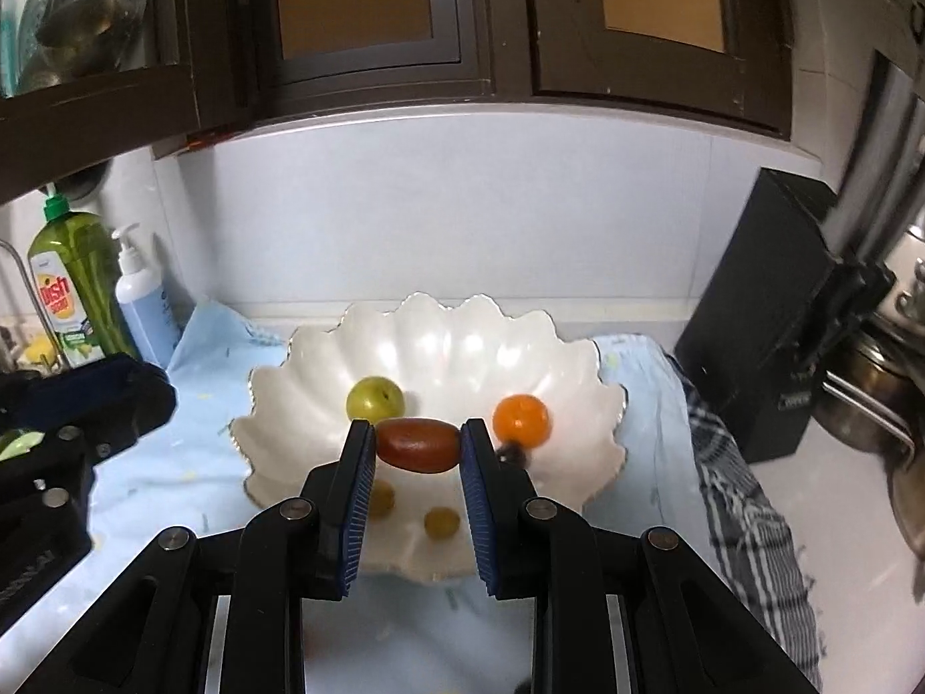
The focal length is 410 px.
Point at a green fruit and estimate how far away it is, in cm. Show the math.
Location: (375, 398)
Endpoints: (346, 400), (404, 400)
Size in the image = 404 - 346 = 58 px
Actual size ≈ 4.6 cm
Depth = focal length · actual size / size in the image = 410 · 4.6 / 58 = 32.5 cm
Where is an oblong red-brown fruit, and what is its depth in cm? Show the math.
Location: (418, 445)
Endpoints: (417, 418), (417, 473)
Size in the image = 473 - 418 = 55 px
Actual size ≈ 1.7 cm
Depth = focal length · actual size / size in the image = 410 · 1.7 / 55 = 12.7 cm
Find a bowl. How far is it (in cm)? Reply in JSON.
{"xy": [271, 388], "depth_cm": 32.0}
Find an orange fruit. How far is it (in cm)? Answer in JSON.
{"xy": [522, 420], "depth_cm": 29.5}
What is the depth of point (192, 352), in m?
0.437
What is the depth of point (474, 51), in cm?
41.2
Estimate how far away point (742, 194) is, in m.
0.319
